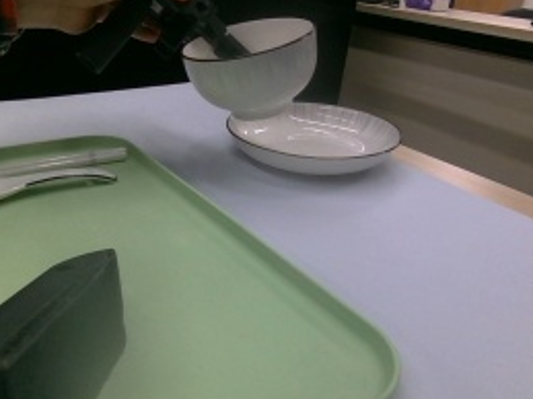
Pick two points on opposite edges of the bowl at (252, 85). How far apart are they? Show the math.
True size ≈ 11.0 cm
Edge pixels: (192, 79), (316, 59)
Size in pixels = √((316 - 192)² + (79 - 59)²) = 126 px
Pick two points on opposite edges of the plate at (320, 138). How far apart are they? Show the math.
True size ≈ 16.7 cm
Edge pixels: (235, 138), (400, 138)
Size in pixels = 400 - 235 = 165 px
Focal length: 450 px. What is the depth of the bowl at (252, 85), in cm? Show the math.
Distance = focal length × true size / size in pixels = 450 × 11.0 / 126 = 39.3 cm
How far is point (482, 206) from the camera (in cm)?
39.9
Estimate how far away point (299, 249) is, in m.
0.318
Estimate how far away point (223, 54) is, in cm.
41.0
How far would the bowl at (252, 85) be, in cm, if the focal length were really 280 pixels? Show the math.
Distance = focal length × true size / size in pixels = 280 × 11.0 / 126 = 24.4 cm
